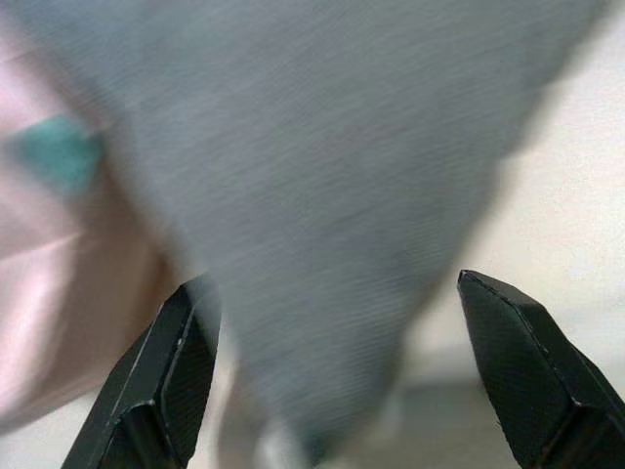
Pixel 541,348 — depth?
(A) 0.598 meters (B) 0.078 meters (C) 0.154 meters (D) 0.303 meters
B
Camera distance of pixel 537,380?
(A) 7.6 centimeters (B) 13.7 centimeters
A
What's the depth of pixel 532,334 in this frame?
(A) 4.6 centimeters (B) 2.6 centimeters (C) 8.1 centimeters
C
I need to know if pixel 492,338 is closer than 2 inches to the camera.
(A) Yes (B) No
B
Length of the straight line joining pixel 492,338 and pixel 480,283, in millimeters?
15 millimeters
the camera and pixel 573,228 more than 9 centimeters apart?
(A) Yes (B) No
A
